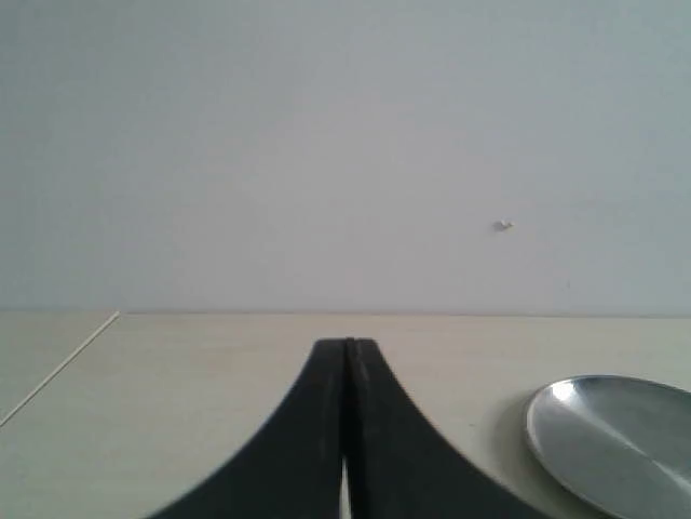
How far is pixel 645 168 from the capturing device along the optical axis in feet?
1.99

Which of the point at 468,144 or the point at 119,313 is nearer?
the point at 468,144

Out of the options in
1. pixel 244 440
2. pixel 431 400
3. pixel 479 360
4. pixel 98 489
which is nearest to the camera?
pixel 98 489

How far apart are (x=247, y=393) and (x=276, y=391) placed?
0.094 ft

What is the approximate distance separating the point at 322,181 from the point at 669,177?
39.5 cm

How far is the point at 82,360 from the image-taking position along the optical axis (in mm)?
596

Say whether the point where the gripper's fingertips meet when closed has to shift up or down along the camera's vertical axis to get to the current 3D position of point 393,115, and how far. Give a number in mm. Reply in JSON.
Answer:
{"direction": "up", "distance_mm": 165}

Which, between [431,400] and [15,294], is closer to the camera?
[431,400]

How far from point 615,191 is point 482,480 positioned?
629mm

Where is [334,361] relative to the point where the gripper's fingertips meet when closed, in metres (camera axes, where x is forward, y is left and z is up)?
(-0.018, 0.003, 0.008)

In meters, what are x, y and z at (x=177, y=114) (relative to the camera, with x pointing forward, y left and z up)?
(0.596, 0.185, 0.135)

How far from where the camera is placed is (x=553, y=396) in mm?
499

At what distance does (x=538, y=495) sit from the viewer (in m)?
0.40

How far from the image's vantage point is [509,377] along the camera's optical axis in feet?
1.80

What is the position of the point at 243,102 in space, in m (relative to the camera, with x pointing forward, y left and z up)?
(0.589, 0.111, 0.147)

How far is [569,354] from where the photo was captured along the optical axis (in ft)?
1.94

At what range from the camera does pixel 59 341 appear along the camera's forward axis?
0.64 m

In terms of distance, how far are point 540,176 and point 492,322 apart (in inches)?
7.41

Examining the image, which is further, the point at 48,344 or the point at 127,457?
the point at 48,344

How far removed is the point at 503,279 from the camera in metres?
0.66

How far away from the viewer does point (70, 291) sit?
0.69 meters

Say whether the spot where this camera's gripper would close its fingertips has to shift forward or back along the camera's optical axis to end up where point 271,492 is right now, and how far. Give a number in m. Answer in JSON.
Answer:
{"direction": "back", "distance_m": 0.057}

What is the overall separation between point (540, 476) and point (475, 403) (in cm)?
9.8

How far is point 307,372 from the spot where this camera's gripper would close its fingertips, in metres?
0.02

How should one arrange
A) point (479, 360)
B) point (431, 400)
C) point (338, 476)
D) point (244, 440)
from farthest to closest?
1. point (479, 360)
2. point (431, 400)
3. point (244, 440)
4. point (338, 476)

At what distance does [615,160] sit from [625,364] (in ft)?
0.73

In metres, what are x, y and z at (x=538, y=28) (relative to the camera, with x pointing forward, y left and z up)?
(0.553, -0.200, 0.212)
